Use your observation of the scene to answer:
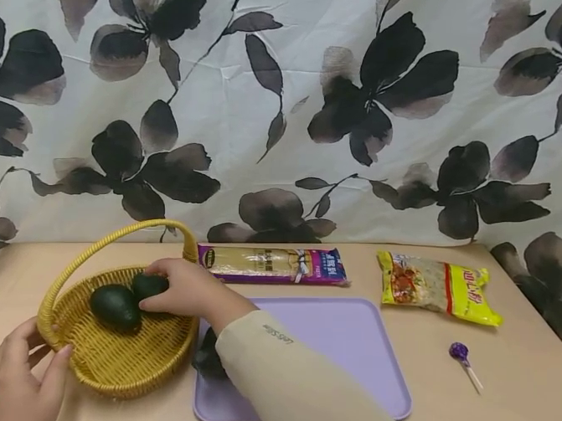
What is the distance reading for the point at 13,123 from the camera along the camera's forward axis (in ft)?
1.879

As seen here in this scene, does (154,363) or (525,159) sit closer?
(154,363)

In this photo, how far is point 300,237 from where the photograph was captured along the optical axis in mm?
828

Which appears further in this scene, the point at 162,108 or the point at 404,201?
the point at 404,201

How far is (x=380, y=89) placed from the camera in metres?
0.623

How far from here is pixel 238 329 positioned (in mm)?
422

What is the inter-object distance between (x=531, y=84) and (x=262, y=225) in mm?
517

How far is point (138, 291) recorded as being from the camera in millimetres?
588

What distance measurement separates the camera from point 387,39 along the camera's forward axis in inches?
22.22

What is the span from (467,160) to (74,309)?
72.1 centimetres

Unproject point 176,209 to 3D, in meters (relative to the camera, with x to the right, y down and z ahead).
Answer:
(-0.196, -0.002, 0.720)

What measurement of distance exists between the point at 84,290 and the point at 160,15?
0.459 meters

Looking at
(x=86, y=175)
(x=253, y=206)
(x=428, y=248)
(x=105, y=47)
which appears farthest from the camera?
(x=428, y=248)

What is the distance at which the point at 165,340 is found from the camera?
1.982 ft

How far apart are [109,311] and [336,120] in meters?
0.487

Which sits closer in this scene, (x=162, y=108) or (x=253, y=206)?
(x=162, y=108)

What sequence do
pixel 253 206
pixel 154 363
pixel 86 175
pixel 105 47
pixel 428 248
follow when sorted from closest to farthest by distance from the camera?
pixel 105 47 < pixel 154 363 < pixel 86 175 < pixel 253 206 < pixel 428 248

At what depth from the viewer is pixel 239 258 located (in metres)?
0.735

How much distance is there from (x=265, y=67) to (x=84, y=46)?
0.251 meters

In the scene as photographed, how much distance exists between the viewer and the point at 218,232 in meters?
0.790

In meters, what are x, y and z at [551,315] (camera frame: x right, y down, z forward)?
(0.478, 0.208, 0.737)

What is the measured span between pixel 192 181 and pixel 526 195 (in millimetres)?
574

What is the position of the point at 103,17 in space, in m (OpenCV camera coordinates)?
(-0.228, -0.275, 0.482)
